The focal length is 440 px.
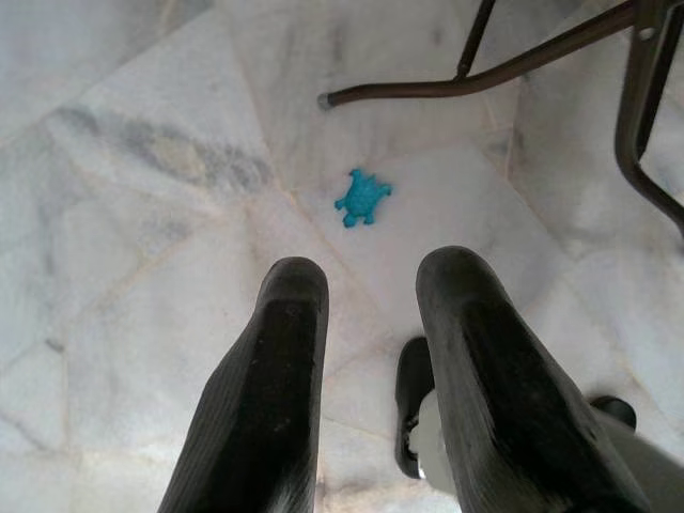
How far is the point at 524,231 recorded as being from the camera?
2.249 ft

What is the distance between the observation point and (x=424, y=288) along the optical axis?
102 mm

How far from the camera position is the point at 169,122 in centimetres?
72.3

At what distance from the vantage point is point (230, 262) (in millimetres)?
688

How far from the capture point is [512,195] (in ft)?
2.275

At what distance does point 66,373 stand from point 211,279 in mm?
267

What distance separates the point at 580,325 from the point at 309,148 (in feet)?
1.663

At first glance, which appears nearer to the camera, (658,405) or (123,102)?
(658,405)

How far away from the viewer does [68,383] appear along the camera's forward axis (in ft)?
2.208

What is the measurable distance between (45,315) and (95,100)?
0.365 metres

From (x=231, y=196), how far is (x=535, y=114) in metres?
0.514

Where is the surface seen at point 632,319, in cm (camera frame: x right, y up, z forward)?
(43.7, -9.6, 66.6)

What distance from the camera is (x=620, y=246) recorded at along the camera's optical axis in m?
0.682

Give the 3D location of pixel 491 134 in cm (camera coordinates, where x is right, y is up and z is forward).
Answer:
(23.4, 19.9, 70.8)

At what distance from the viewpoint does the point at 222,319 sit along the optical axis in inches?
26.66

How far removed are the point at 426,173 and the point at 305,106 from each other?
230mm

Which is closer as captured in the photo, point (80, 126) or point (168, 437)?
point (168, 437)

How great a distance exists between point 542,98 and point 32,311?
0.894m

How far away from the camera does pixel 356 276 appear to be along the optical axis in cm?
67.7

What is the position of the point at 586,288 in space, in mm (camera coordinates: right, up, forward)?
(370, -49, 673)
